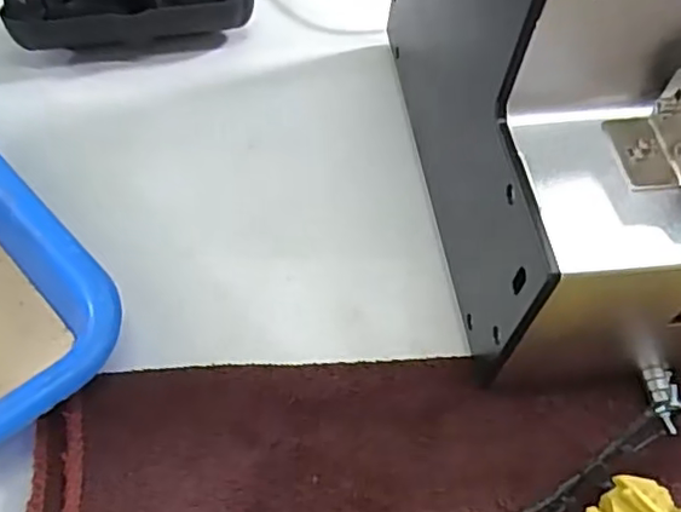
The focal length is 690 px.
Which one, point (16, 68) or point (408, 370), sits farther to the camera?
point (16, 68)

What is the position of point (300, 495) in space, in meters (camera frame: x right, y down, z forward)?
(-0.013, 0.075, 0.213)

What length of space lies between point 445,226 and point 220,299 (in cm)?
9.1

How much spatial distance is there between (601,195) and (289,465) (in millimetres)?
123

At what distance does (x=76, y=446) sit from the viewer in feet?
0.693

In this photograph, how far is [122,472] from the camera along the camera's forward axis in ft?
0.694

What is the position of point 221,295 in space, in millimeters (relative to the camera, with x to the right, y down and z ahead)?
(-44, 15, 252)

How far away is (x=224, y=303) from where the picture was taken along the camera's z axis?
0.251 metres

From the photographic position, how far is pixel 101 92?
0.308 meters

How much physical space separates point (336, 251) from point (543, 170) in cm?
9.9

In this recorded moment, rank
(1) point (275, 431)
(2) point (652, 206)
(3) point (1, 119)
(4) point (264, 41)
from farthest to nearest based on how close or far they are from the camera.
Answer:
(4) point (264, 41)
(3) point (1, 119)
(1) point (275, 431)
(2) point (652, 206)

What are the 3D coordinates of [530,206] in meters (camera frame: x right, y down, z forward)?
(0.050, -0.013, 0.184)

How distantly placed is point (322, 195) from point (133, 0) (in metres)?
0.136

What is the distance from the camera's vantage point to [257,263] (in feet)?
0.864

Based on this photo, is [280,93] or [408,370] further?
[280,93]

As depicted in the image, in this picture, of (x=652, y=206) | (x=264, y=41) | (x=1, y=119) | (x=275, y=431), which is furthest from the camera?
(x=264, y=41)

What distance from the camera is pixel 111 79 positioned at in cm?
31.4

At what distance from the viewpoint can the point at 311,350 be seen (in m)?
0.246

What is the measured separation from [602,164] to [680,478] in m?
0.107

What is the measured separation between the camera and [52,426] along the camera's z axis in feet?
0.694

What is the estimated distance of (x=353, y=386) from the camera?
230mm

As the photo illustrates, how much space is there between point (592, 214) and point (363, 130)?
13.6 centimetres

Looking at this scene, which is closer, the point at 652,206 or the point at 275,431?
the point at 652,206
